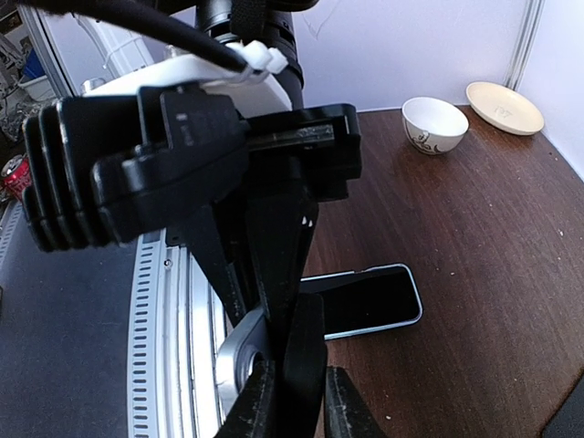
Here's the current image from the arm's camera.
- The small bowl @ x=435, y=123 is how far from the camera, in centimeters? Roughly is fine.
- The depth is 50 centimeters.
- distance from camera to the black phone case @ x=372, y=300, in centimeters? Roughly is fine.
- About 34 centimeters.
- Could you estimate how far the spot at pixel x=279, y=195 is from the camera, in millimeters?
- That's 112 millimeters.
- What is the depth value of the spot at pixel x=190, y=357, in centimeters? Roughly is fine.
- I'd say 31 centimeters.
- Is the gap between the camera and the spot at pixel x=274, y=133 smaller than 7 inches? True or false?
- True.
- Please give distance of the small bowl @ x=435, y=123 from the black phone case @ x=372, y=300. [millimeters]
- 351 millimeters or so.
